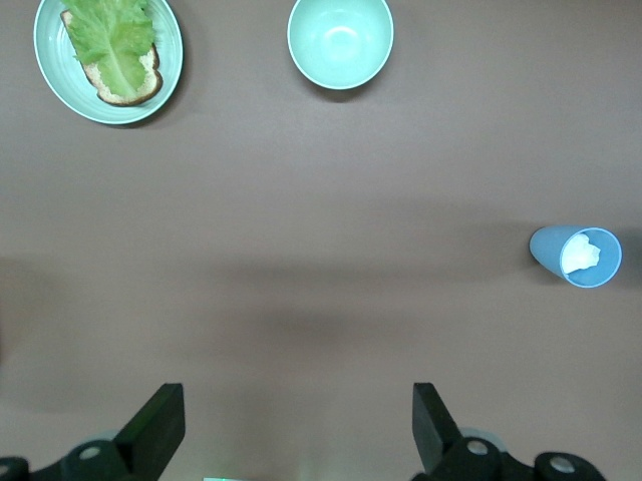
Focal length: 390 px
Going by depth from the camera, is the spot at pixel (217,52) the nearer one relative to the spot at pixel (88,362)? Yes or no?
Yes.
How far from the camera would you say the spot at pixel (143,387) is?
From the lens, the spot at pixel (143,387) is about 63.7cm away.
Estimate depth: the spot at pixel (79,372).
The camera sees the spot at pixel (79,372) at a depth of 63.4cm.
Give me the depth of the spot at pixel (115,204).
Seen from the camera, the spot at pixel (115,204) lies at a depth of 58.4cm.
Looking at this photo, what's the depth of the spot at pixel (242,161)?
Seen from the camera, the spot at pixel (242,161) lies at a depth of 57.2cm.
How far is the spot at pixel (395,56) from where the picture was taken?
The spot at pixel (395,56) is at a depth of 54.4cm.
